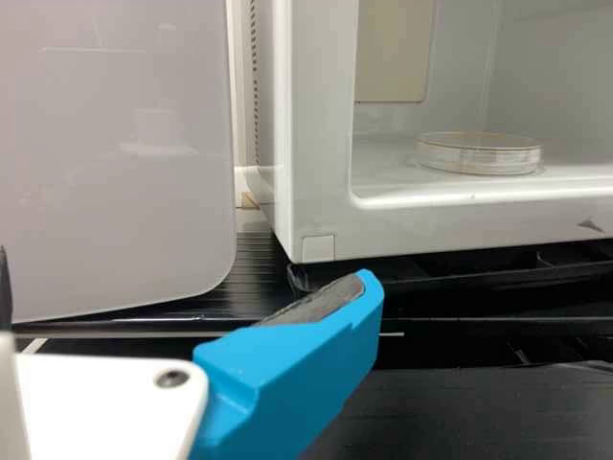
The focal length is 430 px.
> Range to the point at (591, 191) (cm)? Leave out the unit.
25.7
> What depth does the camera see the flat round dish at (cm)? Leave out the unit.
30.1
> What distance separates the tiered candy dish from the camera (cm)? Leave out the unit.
No tiered candy dish in this image.
